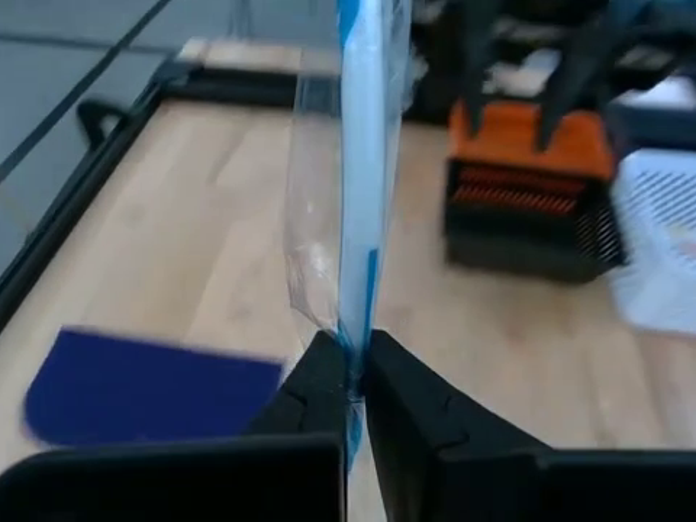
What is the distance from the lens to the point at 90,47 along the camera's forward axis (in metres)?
2.420

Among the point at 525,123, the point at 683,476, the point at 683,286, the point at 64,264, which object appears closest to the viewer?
the point at 683,476

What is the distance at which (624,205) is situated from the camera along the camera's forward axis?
427 mm

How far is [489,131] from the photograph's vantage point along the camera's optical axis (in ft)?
1.815

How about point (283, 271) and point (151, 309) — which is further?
point (283, 271)

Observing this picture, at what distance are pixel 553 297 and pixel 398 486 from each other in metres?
0.405

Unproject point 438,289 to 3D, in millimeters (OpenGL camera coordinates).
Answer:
(82, -26, -439)

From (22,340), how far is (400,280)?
0.333 m

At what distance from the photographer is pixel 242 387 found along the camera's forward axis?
0.359 m

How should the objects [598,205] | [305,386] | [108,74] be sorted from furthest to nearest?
[108,74]
[598,205]
[305,386]

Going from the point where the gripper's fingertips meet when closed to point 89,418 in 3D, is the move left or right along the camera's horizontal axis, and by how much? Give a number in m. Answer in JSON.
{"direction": "left", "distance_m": 0.193}

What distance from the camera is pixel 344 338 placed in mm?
98

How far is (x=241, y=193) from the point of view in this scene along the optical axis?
0.504 meters

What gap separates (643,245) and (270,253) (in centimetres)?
31.6

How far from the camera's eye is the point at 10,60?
2300 millimetres

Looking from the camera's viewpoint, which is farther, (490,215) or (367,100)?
(490,215)

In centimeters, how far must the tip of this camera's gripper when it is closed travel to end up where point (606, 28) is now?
25.6

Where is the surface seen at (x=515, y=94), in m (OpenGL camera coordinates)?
(0.221, 0.221, -0.643)

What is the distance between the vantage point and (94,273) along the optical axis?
0.420 meters

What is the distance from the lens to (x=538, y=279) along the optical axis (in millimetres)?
453

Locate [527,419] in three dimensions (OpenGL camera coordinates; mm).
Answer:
(135, -120, -365)

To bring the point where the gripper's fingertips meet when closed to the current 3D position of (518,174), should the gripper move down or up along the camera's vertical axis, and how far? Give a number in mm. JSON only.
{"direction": "up", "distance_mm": 104}

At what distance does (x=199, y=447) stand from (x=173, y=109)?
2.092 ft

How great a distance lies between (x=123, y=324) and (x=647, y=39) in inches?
16.60

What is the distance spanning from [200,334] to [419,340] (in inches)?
7.30

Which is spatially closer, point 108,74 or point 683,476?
point 683,476

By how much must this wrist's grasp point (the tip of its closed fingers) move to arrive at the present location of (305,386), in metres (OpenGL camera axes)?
(-0.008, 0.000, 0.033)
